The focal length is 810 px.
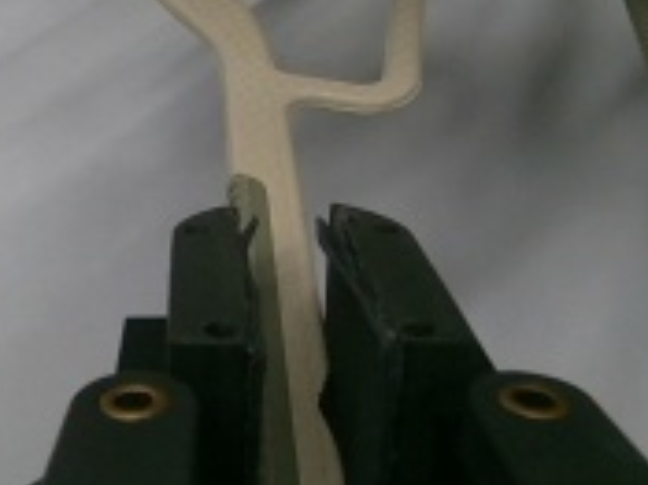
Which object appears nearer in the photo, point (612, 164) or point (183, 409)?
point (183, 409)

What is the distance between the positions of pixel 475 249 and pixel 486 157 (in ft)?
0.098

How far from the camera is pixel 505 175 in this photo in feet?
0.735

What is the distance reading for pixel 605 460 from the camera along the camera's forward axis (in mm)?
69

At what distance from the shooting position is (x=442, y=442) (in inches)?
3.18

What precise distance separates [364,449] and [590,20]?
205 millimetres

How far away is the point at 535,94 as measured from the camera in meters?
0.239

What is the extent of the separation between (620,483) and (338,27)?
20.9 centimetres

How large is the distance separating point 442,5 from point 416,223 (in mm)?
83

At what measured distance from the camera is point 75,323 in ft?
0.669

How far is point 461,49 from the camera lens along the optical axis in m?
0.250

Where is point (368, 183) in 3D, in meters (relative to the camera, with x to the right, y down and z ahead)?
(0.011, -0.016, 0.225)

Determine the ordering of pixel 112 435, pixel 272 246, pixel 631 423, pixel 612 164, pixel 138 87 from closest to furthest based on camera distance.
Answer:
pixel 112 435 → pixel 272 246 → pixel 631 423 → pixel 612 164 → pixel 138 87

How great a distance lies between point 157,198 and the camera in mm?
225

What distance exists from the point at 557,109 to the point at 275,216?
15.1 cm

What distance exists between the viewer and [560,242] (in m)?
0.212

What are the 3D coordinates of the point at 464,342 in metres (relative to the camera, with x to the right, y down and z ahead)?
(0.013, 0.009, 0.080)

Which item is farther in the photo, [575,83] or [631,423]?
[575,83]

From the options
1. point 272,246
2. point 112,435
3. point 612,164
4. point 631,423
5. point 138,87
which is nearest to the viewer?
point 112,435

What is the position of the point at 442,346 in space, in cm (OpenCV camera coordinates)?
(1.1, 1.0, 7.9)

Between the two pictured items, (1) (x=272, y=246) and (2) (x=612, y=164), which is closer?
(1) (x=272, y=246)

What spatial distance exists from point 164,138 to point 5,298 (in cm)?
6.6

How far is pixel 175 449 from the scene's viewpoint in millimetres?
65
